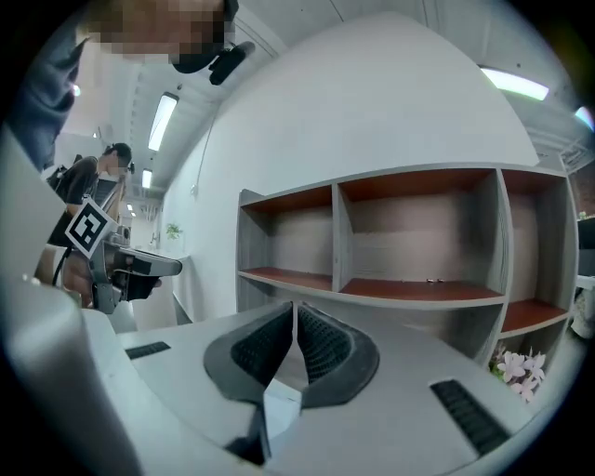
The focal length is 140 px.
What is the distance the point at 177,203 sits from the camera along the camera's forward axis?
61.79 inches

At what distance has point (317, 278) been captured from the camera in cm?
35.2

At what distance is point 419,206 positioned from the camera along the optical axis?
26.5 cm

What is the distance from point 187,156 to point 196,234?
1.561m

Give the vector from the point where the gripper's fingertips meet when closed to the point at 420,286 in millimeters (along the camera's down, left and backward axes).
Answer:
(50, -252, -115)

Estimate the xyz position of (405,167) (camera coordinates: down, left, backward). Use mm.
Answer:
(-112, -177, -187)

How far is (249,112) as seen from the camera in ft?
2.410

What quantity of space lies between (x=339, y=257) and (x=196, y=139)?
2.305 m

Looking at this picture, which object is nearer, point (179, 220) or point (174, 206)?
point (179, 220)

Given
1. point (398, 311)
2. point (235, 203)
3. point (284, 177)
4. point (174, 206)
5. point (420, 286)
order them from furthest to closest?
point (174, 206), point (235, 203), point (284, 177), point (398, 311), point (420, 286)

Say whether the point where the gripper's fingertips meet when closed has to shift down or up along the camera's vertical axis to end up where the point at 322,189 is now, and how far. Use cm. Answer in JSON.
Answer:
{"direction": "up", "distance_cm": 15.0}

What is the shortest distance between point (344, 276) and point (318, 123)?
52.7 cm

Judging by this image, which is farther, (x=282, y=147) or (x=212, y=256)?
(x=212, y=256)

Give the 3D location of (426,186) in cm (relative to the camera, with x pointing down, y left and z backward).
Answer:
(-9.9, -25.9, -21.9)

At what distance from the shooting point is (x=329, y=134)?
0.412m

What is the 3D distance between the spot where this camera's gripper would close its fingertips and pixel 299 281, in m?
0.222

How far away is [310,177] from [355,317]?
43.8cm

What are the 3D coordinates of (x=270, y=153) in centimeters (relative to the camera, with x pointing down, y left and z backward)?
(-36.1, 12.5, -56.8)

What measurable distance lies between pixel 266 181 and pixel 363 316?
23.02 inches

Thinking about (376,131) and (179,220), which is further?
(179,220)

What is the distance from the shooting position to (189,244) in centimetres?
109.1

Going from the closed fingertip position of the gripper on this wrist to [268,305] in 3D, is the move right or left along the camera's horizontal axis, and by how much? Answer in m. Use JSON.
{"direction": "left", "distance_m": 0.106}

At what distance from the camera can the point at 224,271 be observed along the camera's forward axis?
0.713 meters

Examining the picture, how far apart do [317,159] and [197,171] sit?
134.9cm

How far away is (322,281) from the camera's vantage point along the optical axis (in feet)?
1.046

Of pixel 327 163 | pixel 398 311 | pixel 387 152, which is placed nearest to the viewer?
pixel 398 311

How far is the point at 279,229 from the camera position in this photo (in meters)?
0.496
